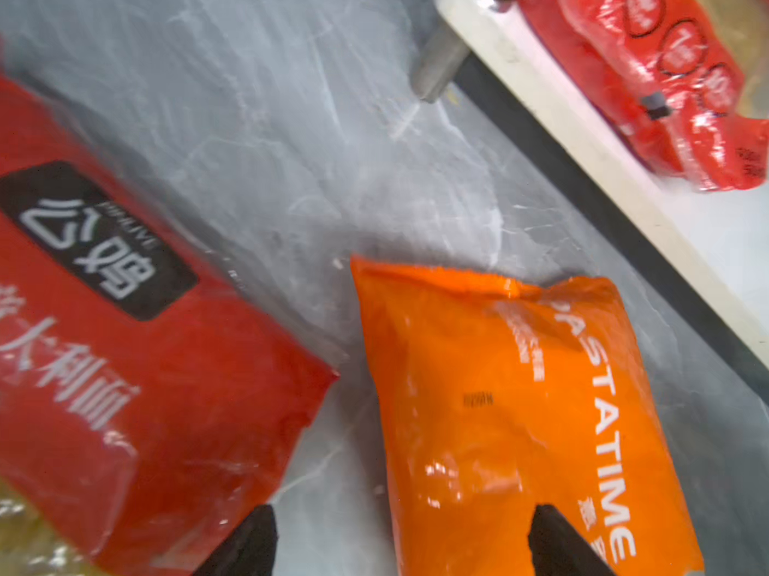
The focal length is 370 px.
Question: How far should the end effector advance along its axis to be level with the bag at (521, 419)?
Answer: 2.2 in

Question: The red pack at (95, 367) is how far from the camera?
Answer: 3.8 in

Question: aim check on the red pack at (95, 367), tolerance 2 in
Answer: No

Question: Is the tool tip left of the bag at (521, 419)?
Answer: Yes

